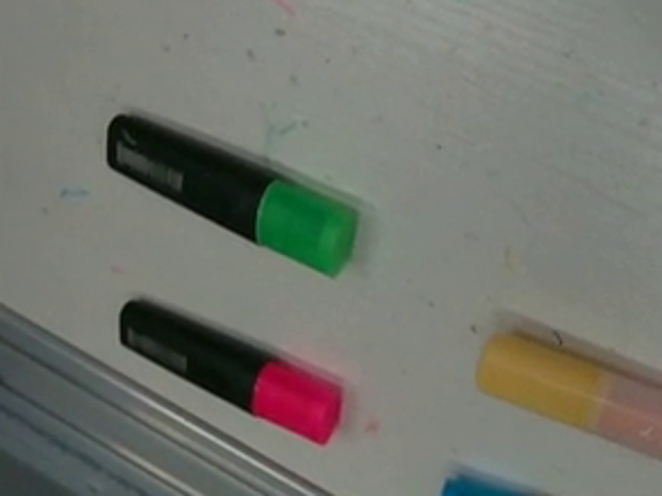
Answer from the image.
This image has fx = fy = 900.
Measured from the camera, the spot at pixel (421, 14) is 283 mm away.
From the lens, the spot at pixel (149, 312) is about 393 mm away.
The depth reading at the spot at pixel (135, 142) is 348 mm.
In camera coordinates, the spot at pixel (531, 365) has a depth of 298 mm.
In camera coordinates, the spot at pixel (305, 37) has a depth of 309 mm.
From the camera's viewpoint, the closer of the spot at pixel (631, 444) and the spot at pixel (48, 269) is the spot at pixel (631, 444).
